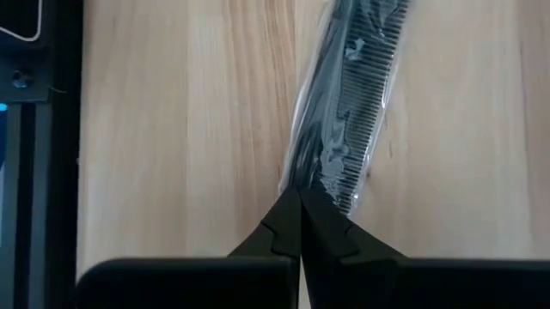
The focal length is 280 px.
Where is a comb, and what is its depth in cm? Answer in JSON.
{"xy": [346, 97], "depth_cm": 10.8}
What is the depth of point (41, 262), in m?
0.108
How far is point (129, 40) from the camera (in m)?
0.114
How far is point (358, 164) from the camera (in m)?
0.108
